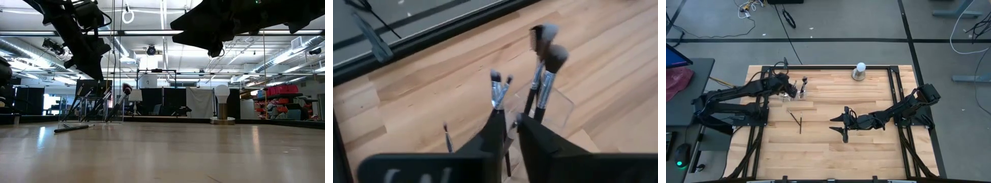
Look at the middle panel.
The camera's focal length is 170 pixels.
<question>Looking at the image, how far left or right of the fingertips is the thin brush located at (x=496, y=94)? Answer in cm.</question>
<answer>left 1.0</answer>
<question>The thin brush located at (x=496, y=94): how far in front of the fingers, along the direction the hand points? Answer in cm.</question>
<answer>5.0</answer>
